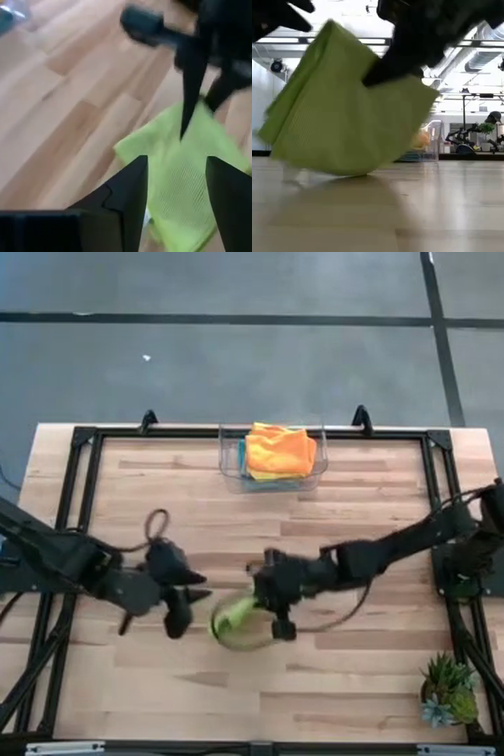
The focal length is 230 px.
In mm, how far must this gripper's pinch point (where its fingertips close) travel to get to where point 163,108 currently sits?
267

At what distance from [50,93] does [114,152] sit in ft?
0.418

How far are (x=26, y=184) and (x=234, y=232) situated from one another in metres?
0.257

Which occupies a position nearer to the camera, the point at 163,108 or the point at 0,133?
the point at 0,133

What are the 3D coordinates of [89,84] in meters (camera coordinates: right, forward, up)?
(-0.054, 0.367, 0.065)

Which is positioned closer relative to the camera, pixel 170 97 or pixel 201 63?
pixel 201 63

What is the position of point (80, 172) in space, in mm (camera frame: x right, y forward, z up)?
(-56, 294, -58)

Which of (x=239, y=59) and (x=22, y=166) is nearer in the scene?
(x=239, y=59)

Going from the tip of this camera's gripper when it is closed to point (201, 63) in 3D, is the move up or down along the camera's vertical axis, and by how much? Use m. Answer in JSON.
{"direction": "up", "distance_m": 0.076}

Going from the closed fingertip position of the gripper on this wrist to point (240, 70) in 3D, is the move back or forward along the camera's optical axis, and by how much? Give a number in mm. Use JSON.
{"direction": "forward", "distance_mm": 85}

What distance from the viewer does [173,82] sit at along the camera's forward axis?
402 mm

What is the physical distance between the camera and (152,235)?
26.6 cm

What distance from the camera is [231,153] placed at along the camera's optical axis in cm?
21.0

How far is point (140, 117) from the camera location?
35.1 cm

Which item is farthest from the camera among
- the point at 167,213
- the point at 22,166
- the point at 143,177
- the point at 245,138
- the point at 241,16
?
the point at 245,138

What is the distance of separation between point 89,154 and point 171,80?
0.201 meters

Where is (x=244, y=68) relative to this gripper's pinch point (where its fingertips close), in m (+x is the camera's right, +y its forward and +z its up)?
(0.079, 0.083, 0.072)

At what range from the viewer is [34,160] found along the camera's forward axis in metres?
0.293

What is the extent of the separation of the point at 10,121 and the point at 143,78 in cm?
20.7

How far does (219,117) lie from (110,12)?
30.3 centimetres

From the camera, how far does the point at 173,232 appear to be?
9.81 inches

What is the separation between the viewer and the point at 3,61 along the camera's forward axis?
360mm

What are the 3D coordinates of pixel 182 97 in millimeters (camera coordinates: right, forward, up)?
(99, 388, 51)

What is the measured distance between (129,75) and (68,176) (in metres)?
0.195

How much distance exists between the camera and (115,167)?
0.304 metres

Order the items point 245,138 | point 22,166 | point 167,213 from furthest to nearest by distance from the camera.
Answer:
point 245,138 > point 22,166 > point 167,213

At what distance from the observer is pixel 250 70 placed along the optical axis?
18.7cm
